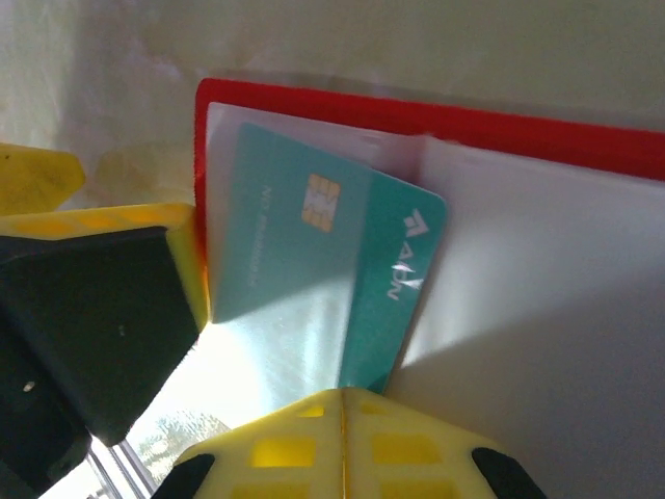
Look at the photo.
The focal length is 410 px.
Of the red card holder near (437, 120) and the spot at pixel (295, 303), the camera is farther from the spot at pixel (295, 303).
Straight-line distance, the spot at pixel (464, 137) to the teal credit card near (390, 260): 2.8 cm.
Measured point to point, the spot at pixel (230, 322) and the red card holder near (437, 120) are 8.6 cm apart.
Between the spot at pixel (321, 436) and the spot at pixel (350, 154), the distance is 5.6 cm.
